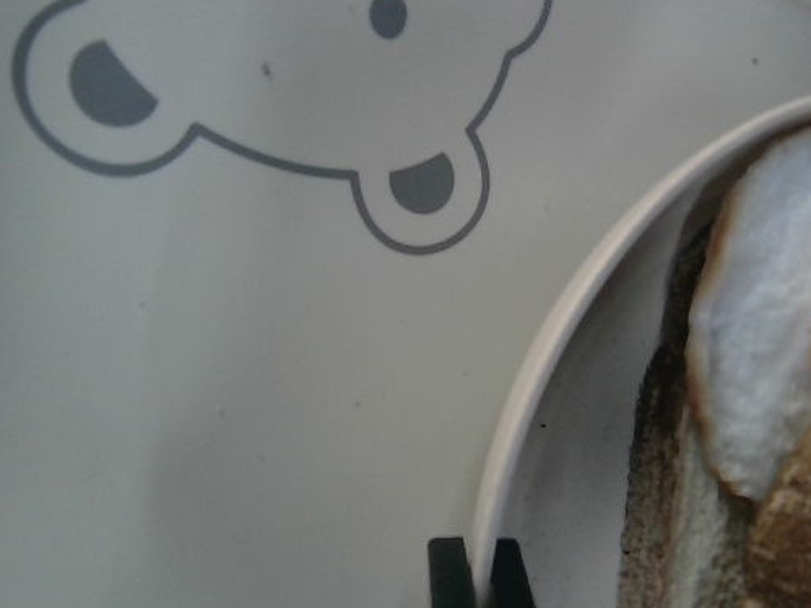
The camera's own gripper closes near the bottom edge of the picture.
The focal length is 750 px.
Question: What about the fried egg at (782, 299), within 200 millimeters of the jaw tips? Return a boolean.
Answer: True

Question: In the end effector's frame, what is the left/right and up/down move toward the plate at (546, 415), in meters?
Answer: 0.018 meters to the right and 0.033 meters up

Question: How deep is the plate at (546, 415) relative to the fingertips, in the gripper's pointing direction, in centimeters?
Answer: 1.7 centimeters

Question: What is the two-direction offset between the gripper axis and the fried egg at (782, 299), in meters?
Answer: 0.069 meters to the right and 0.060 meters up

